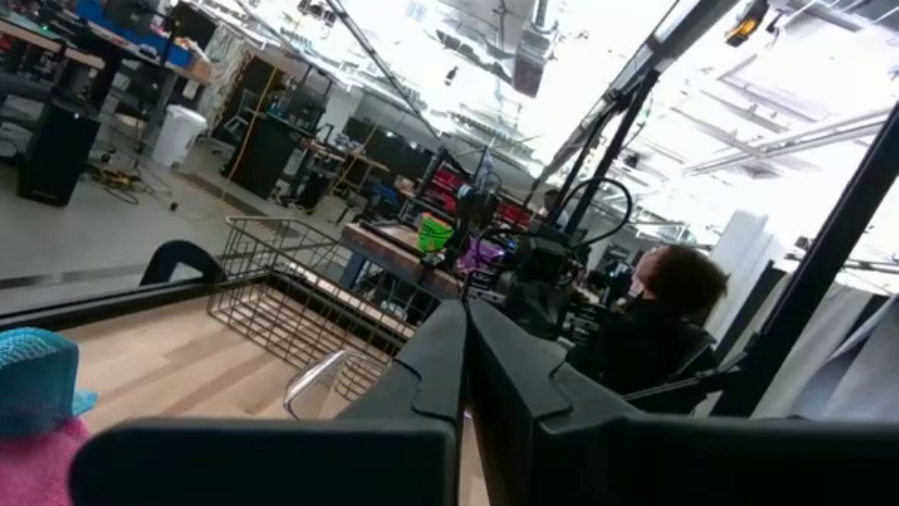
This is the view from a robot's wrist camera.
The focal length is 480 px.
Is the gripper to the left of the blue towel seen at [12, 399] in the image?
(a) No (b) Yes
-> (a)
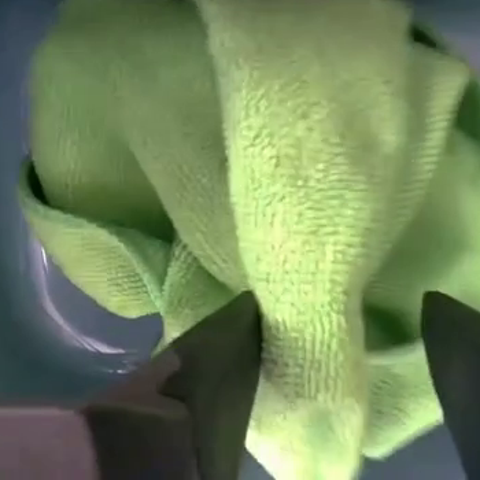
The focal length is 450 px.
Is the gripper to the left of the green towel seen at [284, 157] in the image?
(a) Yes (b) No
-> (b)
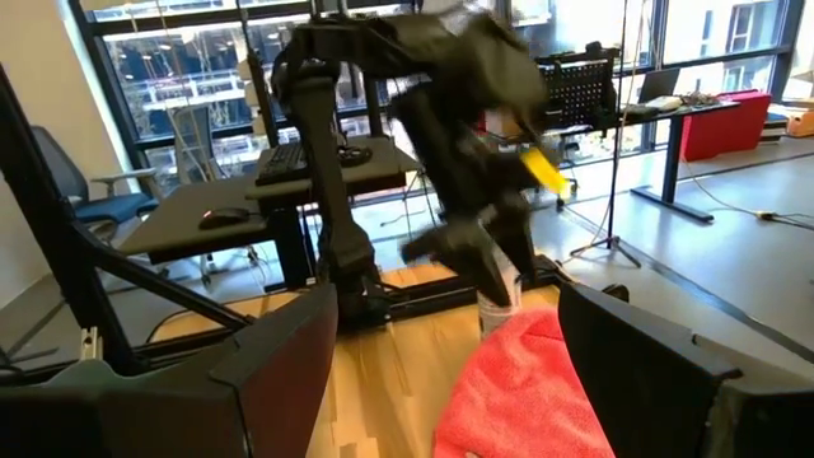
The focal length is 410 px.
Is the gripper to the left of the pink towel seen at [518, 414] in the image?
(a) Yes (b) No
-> (a)
